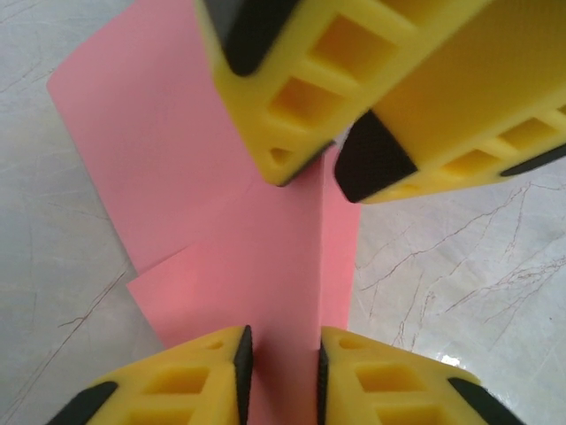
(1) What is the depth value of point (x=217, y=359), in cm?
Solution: 7.1 centimeters
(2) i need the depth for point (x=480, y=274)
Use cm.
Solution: 14.1 centimeters
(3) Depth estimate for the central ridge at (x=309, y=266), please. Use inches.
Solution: 3.5 inches
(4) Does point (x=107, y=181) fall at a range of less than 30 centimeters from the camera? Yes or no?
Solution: Yes
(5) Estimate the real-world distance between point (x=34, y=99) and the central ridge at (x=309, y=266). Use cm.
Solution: 13.5 centimeters
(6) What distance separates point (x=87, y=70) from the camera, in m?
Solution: 0.148 meters
